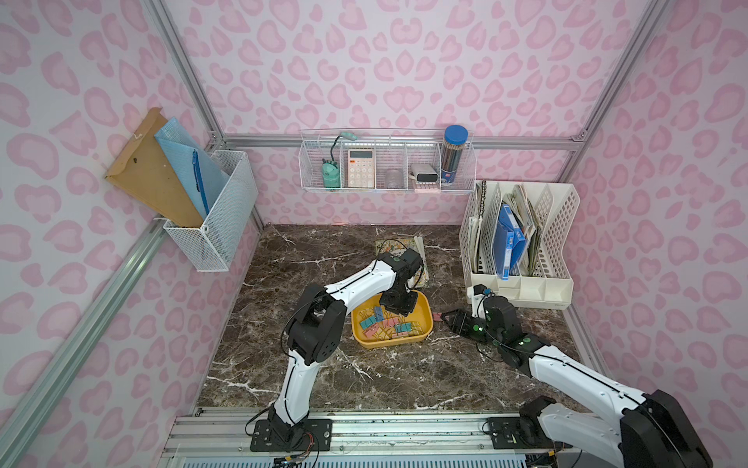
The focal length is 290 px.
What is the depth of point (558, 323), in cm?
94.4
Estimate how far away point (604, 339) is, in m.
0.922
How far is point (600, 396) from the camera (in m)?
0.469
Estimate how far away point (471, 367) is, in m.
0.860
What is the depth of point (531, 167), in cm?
107.1
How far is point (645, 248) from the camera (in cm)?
77.6
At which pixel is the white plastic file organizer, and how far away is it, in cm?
(514, 245), 88.5 cm
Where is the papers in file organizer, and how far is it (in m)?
(517, 202), 0.968 m
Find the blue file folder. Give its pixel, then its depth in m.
(508, 243), 0.883 m
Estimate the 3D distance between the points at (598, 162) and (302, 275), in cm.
107.7
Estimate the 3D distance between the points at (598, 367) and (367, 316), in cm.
71.5
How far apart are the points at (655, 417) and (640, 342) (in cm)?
43.4
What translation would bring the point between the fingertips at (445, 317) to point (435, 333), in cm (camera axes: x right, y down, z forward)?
-1.7, 6.9, 7.6
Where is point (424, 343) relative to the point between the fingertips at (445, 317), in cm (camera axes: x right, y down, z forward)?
-5.4, 9.2, 5.6
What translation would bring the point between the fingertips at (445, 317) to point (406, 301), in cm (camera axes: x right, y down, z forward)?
-11.7, -5.1, -2.3
